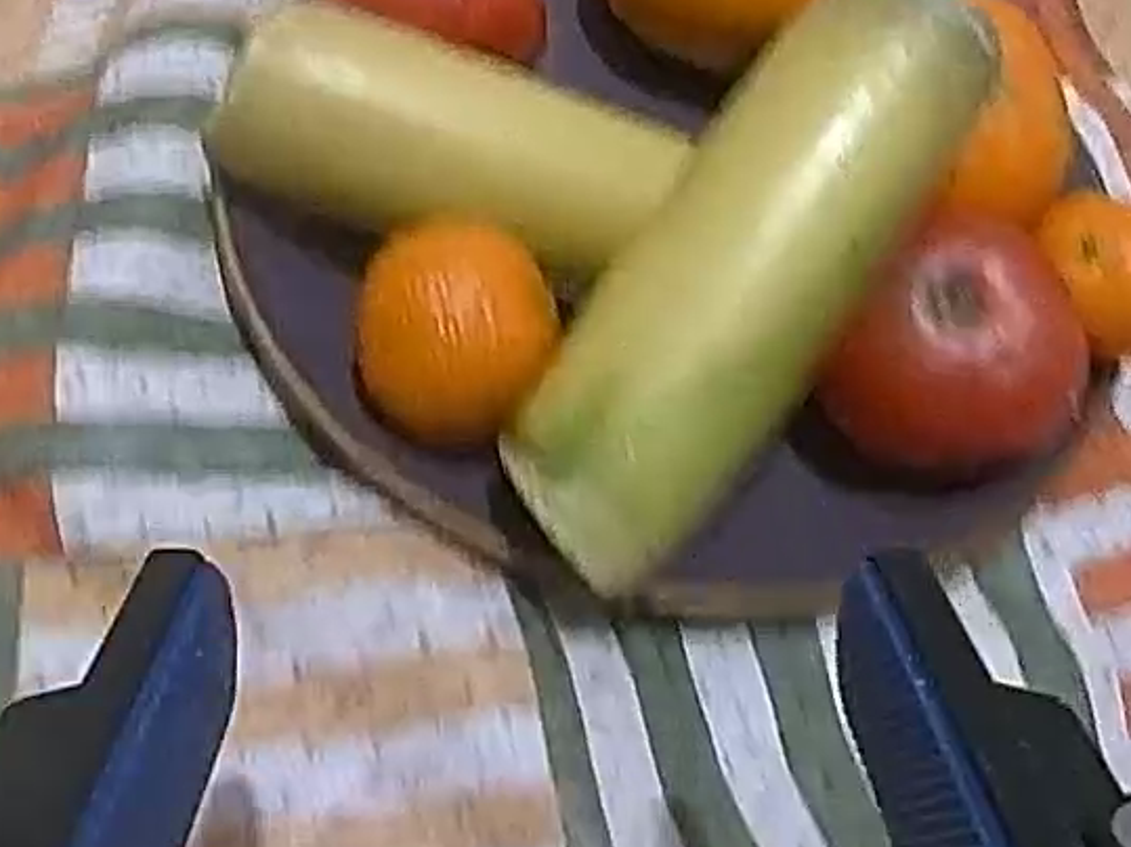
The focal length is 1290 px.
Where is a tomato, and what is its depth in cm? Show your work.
Position in the image: (953, 365)
Edge pixels: (895, 471), (1038, 251)
Apparent size = sqrt((1038 - 895)^2 + (471 - 251)^2) = 262 px
Actual size ≈ 4.6 cm
Distance = focal length * actual size / apparent size = 1290 * 4.6 / 262 = 22.6 cm
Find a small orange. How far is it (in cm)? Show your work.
Position in the image: (452, 309)
Edge pixels: (457, 219), (457, 447)
Apparent size = 447 - 219 = 228 px
Actual size ≈ 3.7 cm
Distance = focal length * actual size / apparent size = 1290 * 3.7 / 228 = 20.9 cm
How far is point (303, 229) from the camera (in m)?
0.24
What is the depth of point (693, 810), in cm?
18.7
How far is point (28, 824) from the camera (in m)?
0.08
